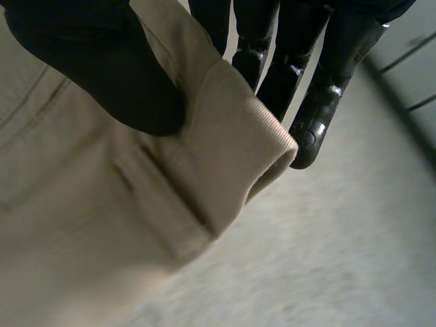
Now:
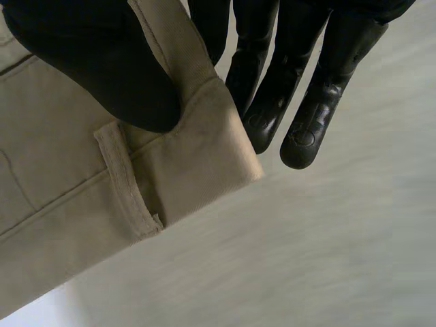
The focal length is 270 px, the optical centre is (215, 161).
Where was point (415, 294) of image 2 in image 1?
out of view
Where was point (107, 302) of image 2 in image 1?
out of view
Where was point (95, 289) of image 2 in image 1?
out of view
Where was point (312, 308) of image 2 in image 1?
out of view
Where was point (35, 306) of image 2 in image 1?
out of view
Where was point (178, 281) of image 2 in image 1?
out of view
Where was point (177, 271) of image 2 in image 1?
out of view
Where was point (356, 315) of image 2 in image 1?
out of view
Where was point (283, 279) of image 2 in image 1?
out of view
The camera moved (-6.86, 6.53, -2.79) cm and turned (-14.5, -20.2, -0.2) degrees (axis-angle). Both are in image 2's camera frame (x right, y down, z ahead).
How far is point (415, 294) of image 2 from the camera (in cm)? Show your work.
In image 1: out of view, so can't triangulate
Depth by eye ≈ 60.5 cm
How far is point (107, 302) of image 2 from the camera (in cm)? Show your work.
In image 1: out of view, so can't triangulate
Depth by eye ≈ 58.3 cm
